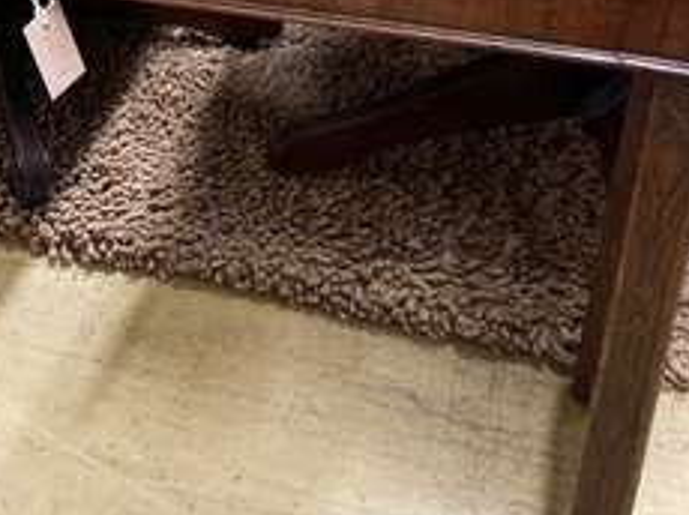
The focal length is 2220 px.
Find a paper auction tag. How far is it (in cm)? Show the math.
Pixel: (55, 49)
Edge pixels: (46, 7), (64, 91)
Span in pixels = √((64 − 46)² + (91 − 7)²) = 86 px
Actual span ≈ 5.5 cm
Depth = focal length × actual span ÷ span in pixels = 2220 × 5.5 ÷ 86 = 142.0 cm
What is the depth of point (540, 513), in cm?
168.5
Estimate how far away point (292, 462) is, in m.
1.74
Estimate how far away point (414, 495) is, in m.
1.71
